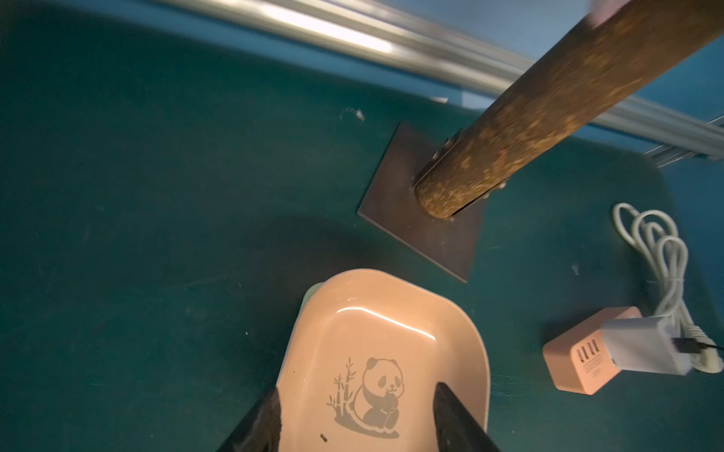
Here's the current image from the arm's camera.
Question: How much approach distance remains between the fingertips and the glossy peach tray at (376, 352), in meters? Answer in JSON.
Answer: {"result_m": 0.068}

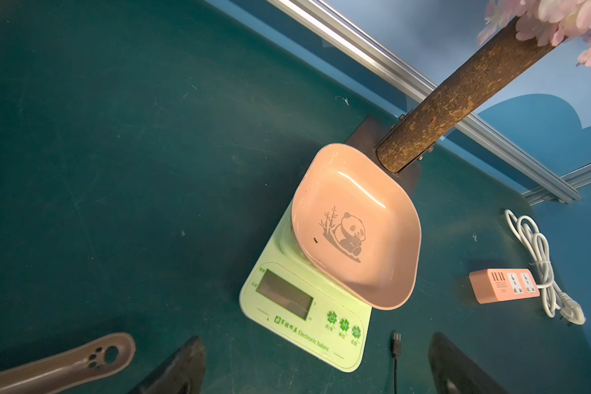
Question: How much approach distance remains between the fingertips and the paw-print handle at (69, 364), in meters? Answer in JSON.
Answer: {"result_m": 0.018}

